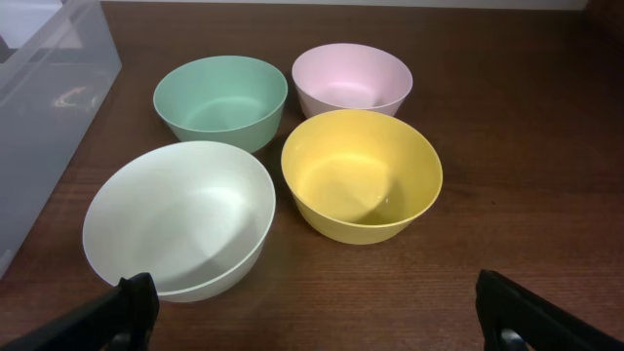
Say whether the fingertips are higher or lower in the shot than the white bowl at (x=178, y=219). Lower.
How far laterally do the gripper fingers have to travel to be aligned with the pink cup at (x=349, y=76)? Right 4.5 cm.
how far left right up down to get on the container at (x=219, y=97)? Left 10.0 cm, up 0.4 cm.
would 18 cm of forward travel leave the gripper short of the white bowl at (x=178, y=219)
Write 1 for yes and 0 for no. 0
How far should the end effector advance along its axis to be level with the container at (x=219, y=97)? Roughly 28.0 cm.
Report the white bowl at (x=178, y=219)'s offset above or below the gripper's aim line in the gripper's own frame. Down 6.6 cm.
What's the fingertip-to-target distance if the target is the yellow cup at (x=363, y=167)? Roughly 21.0 cm.
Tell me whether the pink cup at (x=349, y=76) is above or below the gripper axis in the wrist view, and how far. Up 2.1 cm.
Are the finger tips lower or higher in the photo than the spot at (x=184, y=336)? Higher.
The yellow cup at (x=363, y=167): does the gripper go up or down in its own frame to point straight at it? Down.
